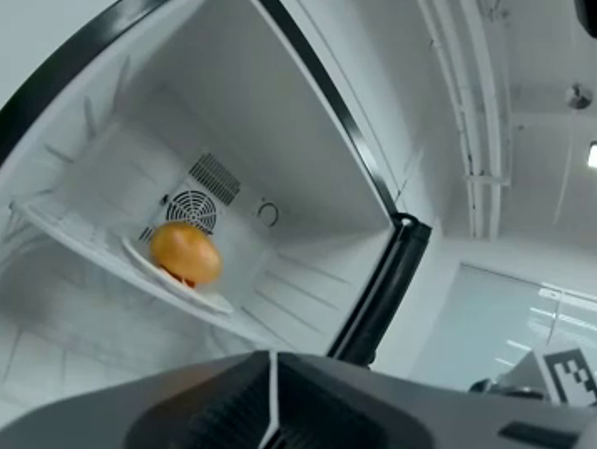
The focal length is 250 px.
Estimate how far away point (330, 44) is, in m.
1.074
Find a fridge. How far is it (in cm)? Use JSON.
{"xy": [189, 106], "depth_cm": 34.4}
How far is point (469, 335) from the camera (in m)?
2.145
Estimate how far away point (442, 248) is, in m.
2.709
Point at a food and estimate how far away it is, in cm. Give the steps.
Pixel: (183, 248)
Opposite edges: (154, 233), (220, 272)
Span in pixels = sqrt((220 - 154)^2 + (272 - 233)^2) = 77 px
Actual span: about 9.0 cm
Depth = focal length * actual span / span in pixels = 250 * 9.0 / 77 = 29.2 cm
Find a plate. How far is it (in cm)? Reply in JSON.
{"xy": [186, 294], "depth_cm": 24.0}
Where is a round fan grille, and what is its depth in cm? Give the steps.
Pixel: (189, 206)
Opposite edges: (169, 201), (216, 217)
Span in pixels = sqrt((216 - 169)^2 + (217 - 201)^2) = 50 px
Actual span: about 7.9 cm
Depth = focal length * actual span / span in pixels = 250 * 7.9 / 50 = 39.5 cm
